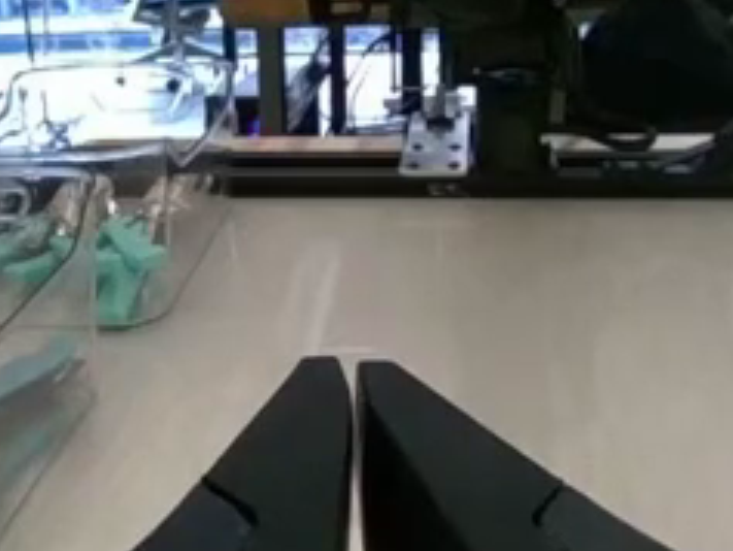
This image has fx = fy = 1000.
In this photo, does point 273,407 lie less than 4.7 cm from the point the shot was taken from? no
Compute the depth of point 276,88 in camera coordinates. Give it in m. 2.035
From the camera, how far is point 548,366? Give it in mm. 520
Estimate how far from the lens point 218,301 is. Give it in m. 0.606
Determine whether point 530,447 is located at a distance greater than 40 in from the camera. no
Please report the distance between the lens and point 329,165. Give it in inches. 32.6
